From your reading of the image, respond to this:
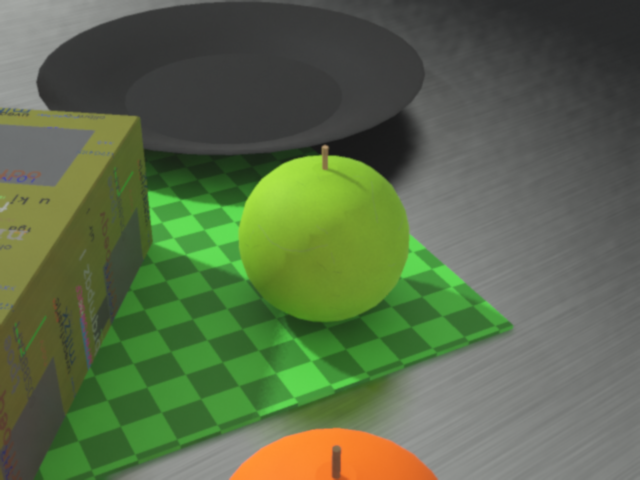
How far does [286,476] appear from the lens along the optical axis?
0.260 m

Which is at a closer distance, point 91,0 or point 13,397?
point 13,397

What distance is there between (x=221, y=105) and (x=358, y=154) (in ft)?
0.330

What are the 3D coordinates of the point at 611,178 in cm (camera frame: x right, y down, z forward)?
(16.5, -3.5, 54.4)

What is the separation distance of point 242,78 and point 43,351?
1.096 ft

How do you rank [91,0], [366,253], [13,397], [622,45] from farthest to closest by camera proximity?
[91,0] > [622,45] > [366,253] > [13,397]

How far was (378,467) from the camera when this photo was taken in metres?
0.263

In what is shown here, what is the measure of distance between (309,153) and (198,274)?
134 millimetres

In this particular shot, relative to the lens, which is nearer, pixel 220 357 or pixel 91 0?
pixel 220 357

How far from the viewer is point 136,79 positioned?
2.097ft

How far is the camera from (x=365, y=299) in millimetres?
401

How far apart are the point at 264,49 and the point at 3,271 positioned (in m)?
0.382

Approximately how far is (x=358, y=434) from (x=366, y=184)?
0.475 feet

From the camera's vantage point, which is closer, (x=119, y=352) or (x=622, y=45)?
(x=119, y=352)

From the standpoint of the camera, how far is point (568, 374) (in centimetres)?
40.2

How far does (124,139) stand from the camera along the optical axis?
1.388ft

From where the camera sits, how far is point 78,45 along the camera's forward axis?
642 millimetres

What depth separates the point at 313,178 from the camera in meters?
0.397

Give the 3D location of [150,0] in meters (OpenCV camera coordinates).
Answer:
(-0.139, -0.197, 0.790)

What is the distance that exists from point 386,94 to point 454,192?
0.098 meters

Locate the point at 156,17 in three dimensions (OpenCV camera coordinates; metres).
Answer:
(-0.117, -0.160, 0.690)

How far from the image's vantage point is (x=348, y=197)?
39.1 cm

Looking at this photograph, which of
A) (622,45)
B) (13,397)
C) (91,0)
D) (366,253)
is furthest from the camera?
(91,0)
